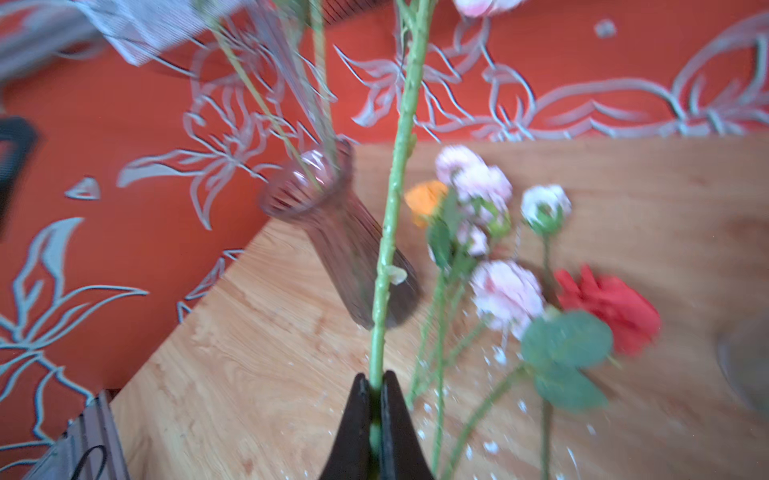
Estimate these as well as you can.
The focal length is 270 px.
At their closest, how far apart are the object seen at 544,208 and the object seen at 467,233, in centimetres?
5

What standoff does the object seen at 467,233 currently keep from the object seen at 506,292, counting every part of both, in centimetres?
3

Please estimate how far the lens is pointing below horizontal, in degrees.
43

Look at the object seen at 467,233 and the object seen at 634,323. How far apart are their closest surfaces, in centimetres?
8

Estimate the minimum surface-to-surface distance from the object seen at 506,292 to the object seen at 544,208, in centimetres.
7

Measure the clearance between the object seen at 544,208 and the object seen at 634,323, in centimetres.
8

